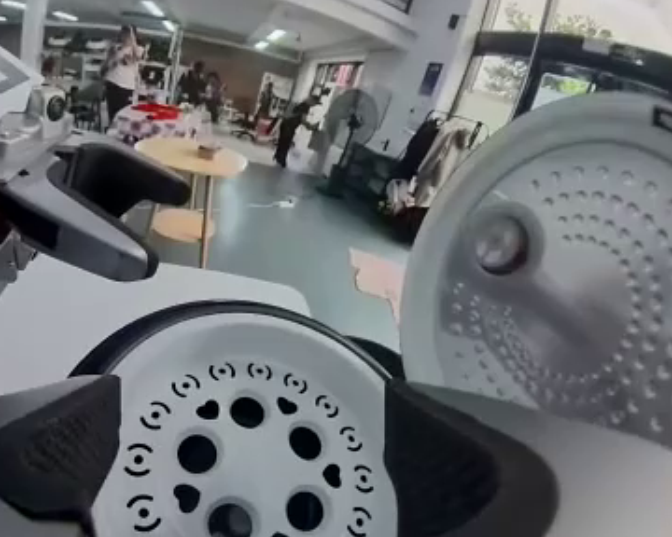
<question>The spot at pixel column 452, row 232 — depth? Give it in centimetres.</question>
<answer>In camera coordinates, the spot at pixel column 452, row 232 has a depth of 24.6 centimetres.</answer>
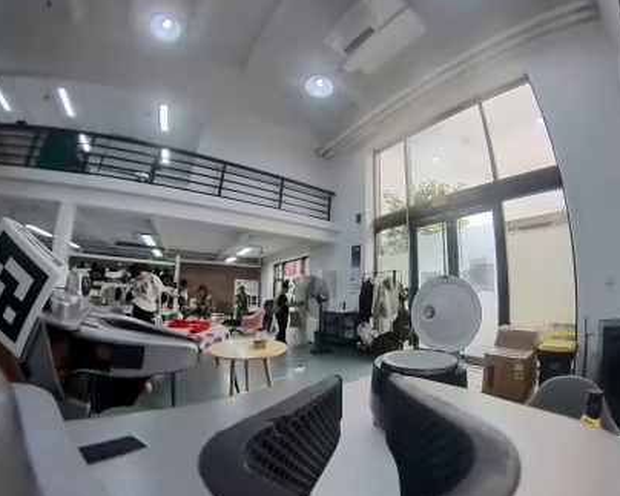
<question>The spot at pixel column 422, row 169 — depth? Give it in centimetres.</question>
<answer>In camera coordinates, the spot at pixel column 422, row 169 has a depth of 424.1 centimetres.</answer>
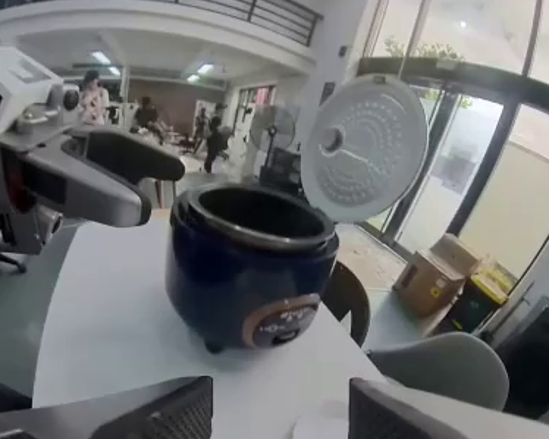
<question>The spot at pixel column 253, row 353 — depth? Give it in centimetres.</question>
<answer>In camera coordinates, the spot at pixel column 253, row 353 has a depth of 35.6 centimetres.</answer>
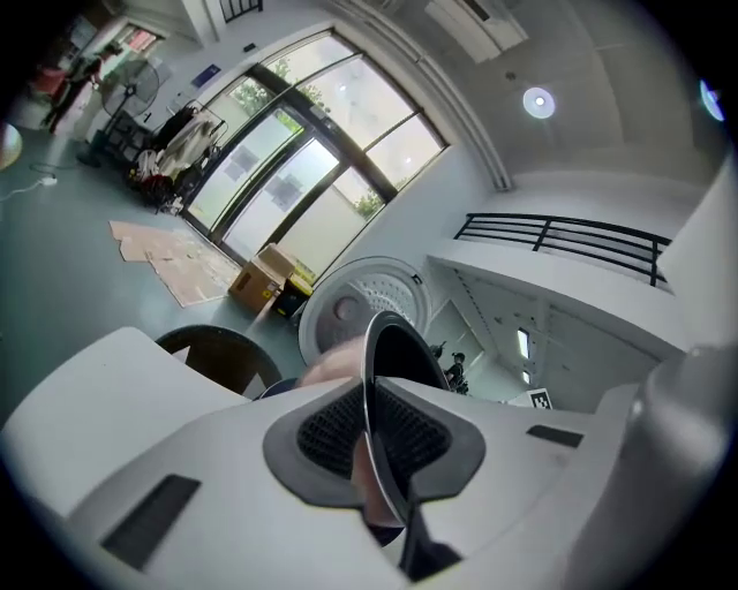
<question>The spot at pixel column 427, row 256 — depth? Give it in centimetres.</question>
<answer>In camera coordinates, the spot at pixel column 427, row 256 has a depth of 340.8 centimetres.</answer>
